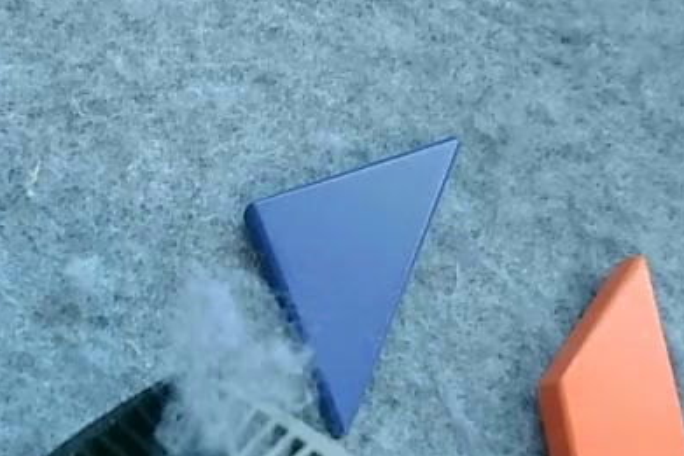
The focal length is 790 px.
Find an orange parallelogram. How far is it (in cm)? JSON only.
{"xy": [618, 453], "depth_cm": 14.4}
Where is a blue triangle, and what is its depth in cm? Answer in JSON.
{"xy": [361, 259], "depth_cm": 14.6}
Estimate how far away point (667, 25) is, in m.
0.178
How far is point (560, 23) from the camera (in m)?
0.174
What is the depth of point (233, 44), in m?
0.161
